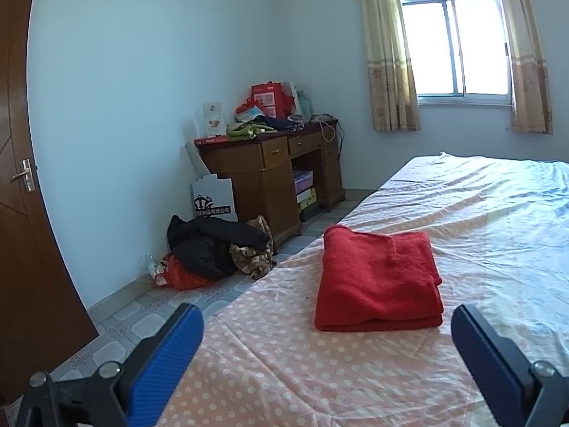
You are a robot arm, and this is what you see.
Query: The red knit sweater at x=377, y=283 wider than 230 millimetres? Write 1 for yes and 0 for no.
Result: 0
Query: Right or left: which way would the red knit sweater at x=377, y=283 need to move to be horizontally centred in the frame?
Result: left
